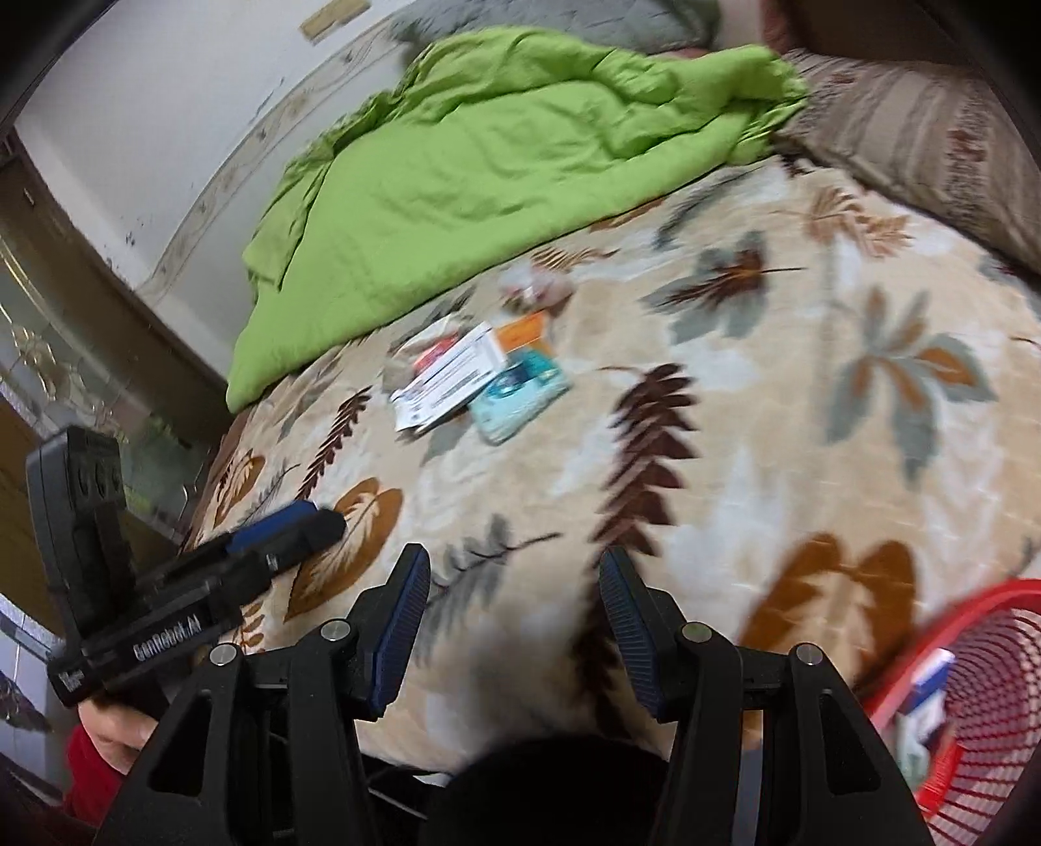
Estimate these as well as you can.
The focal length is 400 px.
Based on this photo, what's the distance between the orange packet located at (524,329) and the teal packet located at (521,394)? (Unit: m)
0.079 m
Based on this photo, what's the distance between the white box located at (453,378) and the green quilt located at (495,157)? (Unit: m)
0.450 m
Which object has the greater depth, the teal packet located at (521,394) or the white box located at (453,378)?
the white box
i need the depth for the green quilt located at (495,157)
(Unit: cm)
52.3 cm
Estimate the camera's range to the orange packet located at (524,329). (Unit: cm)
34.2 cm
